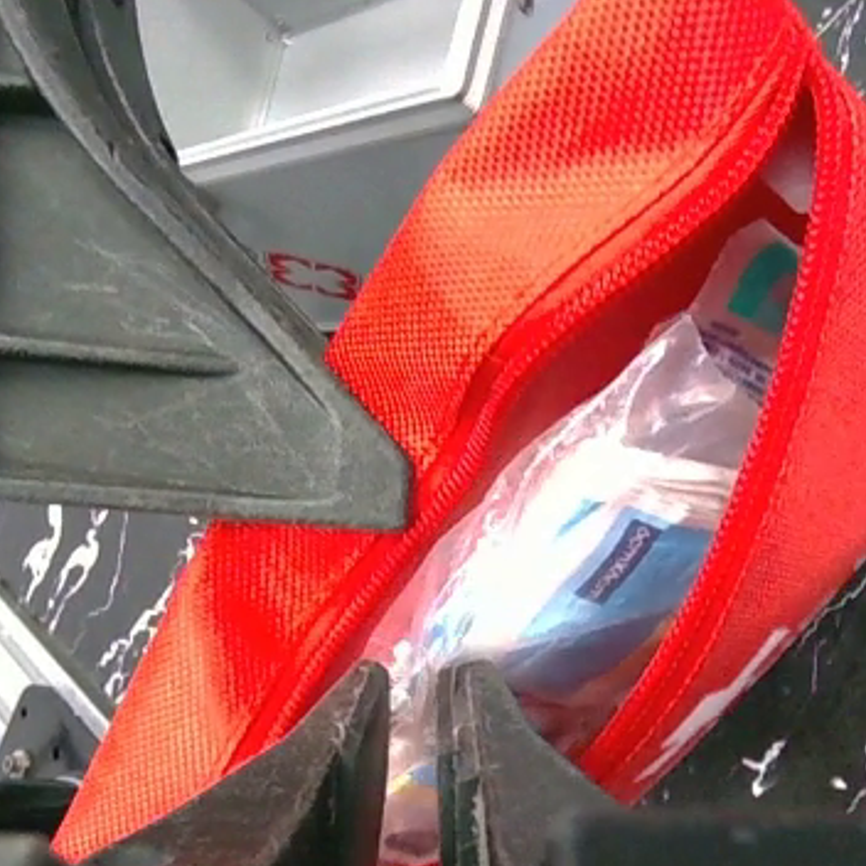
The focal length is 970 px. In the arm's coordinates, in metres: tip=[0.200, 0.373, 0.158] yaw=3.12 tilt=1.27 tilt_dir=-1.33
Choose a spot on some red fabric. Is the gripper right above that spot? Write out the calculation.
Red fabric: at (574, 215)
Where the gripper would land: (411, 676)
Gap right in the picture ≈ 0.043 m
Gap up in the picture ≈ 0.053 m
Picture right, in the arm's axes = (cos(yaw), sin(yaw)) = (cos(3.12), sin(3.12)) = (-1.000, 0.022)
Picture up, in the arm's axes = (-sin(yaw), cos(yaw)) = (-0.022, -1.000)
Move = gap right * picture right + gap up * picture up = 0.043 * (-1.000, 0.022) + 0.053 * (-0.022, -1.000) = (-0.044, -0.052) m
New position = tip + move = (0.200, 0.373) + (-0.044, -0.052) = (0.156, 0.321) m
Length of the move = sqrt((-0.044)^2 + (-0.052)^2) = 0.068 m
Lined up (within 0.02 m)? 0.068 >= 0.02, so no
